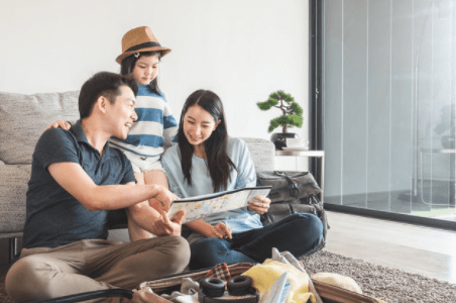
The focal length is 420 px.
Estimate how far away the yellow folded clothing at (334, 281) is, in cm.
110.3
